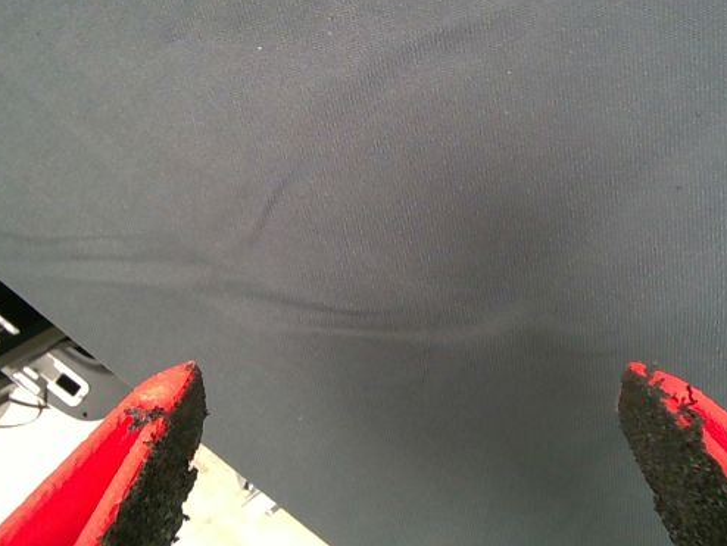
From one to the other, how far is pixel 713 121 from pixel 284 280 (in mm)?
143

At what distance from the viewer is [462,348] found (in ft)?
0.65

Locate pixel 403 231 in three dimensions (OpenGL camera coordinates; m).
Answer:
(0.013, 0.014, -0.187)

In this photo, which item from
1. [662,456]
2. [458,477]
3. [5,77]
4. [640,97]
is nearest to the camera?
[662,456]

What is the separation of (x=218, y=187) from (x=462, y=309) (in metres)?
0.09

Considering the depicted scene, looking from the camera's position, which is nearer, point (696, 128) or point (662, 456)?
point (662, 456)

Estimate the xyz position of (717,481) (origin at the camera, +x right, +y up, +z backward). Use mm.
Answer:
(45, -27, -72)

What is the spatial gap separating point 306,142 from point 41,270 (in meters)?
0.11

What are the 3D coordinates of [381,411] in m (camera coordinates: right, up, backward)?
(0.007, -0.051, -0.211)

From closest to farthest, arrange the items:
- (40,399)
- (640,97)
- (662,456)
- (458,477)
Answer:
1. (662,456)
2. (640,97)
3. (458,477)
4. (40,399)

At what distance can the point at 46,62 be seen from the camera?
0.18 meters

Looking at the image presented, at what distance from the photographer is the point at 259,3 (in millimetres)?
167

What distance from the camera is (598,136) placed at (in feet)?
0.55

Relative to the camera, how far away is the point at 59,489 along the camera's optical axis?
0.07 m

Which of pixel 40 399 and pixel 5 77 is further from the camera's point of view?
pixel 40 399

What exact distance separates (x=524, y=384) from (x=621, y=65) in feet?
0.35

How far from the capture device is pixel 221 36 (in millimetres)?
172

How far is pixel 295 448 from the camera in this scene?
222 mm

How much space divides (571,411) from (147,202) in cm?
16.5

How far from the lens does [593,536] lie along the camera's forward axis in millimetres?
218

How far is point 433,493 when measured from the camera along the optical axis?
0.22 m

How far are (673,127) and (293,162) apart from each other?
116 mm

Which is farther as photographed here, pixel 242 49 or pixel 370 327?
pixel 370 327
